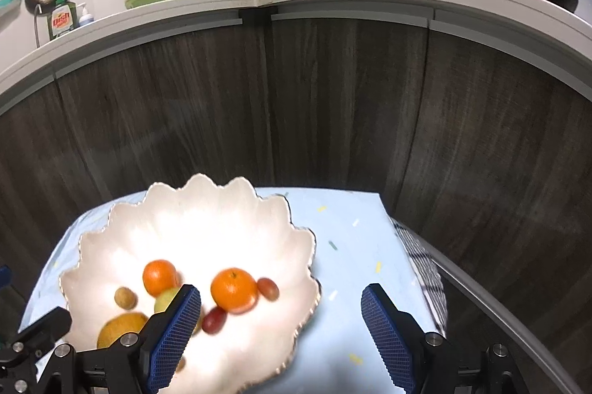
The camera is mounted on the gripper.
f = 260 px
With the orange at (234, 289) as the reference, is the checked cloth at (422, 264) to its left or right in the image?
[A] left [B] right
B

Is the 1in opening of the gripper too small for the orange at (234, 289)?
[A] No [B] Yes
B

